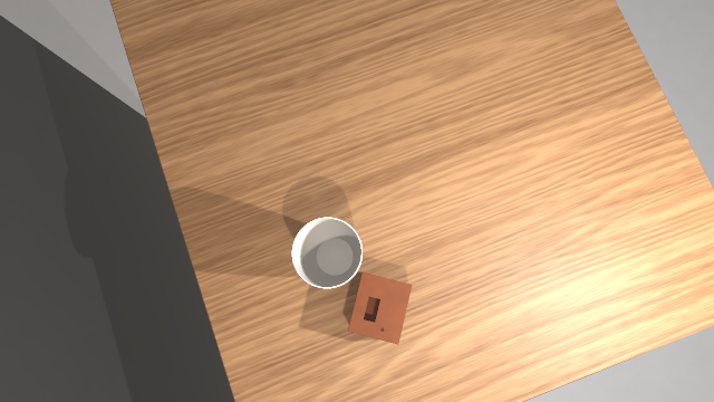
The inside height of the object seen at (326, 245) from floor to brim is 140 millimetres.
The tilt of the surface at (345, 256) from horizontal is 0 degrees.
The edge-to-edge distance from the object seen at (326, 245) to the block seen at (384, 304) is 9 millimetres.
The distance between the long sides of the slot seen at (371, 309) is 18 millimetres.
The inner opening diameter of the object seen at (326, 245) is 91 millimetres.
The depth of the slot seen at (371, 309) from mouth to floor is 24 millimetres.
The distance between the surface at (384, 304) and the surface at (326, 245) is 142 millimetres.
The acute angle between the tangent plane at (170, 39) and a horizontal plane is 0 degrees.
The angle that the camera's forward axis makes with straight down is 9 degrees.
